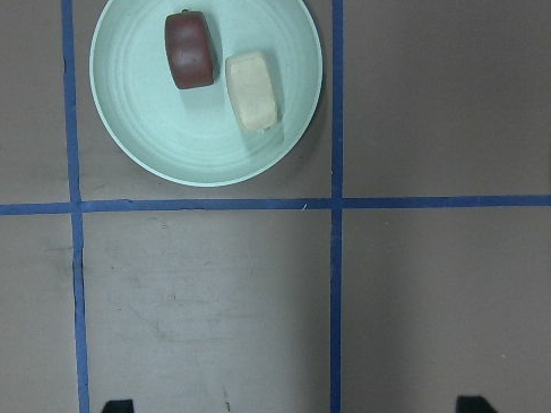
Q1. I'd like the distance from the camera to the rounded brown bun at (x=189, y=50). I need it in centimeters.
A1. I'd say 43.1 centimeters.

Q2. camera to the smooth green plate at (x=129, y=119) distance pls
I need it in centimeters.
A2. 46.8 centimeters or so.

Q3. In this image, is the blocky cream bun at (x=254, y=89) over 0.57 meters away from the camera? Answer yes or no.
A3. No.

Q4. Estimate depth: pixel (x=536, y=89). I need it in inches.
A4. I'd say 19.2 inches.

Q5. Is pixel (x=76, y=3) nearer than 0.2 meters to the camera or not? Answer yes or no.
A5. No.

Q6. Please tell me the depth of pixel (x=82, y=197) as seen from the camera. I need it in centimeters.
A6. Maybe 47.9 centimeters.

